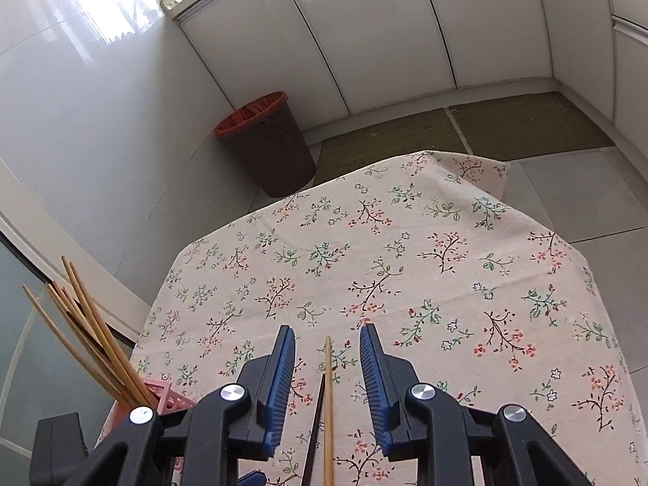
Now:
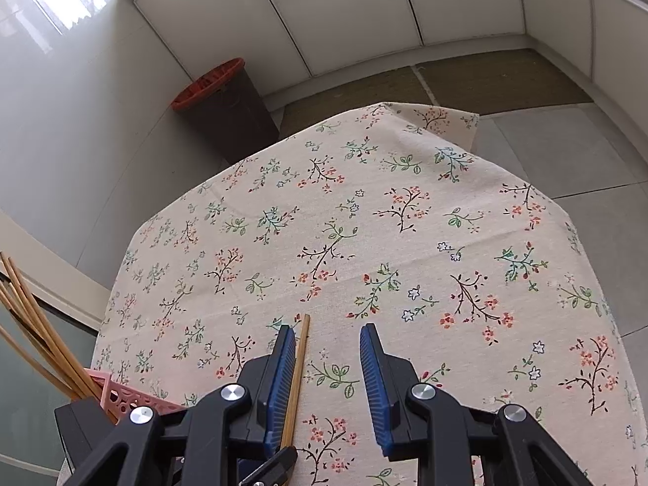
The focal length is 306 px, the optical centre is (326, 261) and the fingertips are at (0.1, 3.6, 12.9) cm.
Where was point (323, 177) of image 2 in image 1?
[371, 219]
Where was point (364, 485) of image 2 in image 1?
out of view
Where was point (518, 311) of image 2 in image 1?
[540, 343]
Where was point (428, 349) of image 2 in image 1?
[463, 374]
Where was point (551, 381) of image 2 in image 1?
[566, 402]
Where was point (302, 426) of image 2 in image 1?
[346, 439]
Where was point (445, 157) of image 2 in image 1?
[481, 207]
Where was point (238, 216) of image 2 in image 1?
[290, 248]
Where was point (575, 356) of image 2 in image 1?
[586, 381]
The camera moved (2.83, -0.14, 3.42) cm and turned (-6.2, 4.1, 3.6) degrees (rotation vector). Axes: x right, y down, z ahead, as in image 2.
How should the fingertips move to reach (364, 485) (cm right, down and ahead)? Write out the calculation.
Match in image 1: out of view, so can't triangulate
Depth ~ 16.6 cm
Right of the camera ~ 2.5 cm
Down from the camera ~ 15.3 cm
From the fingertips = (right, down, depth) - fingertips = (2.5, 15.3, 16.6) - (0.1, 3.6, 12.9) = (2.4, 11.7, 3.7) cm
Is that point where the fingertips would close? no
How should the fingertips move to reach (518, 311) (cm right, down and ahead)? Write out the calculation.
Match in image 1: (540, 343)
Lens distortion: too large to triangulate
Depth ~ 18.5 cm
Right of the camera ~ 13.7 cm
Down from the camera ~ 3.6 cm
From the fingertips = (right, down, depth) - fingertips = (13.7, 3.6, 18.5) - (0.1, 3.6, 12.9) = (13.6, 0.0, 5.6) cm
Is that point where the fingertips would close? no
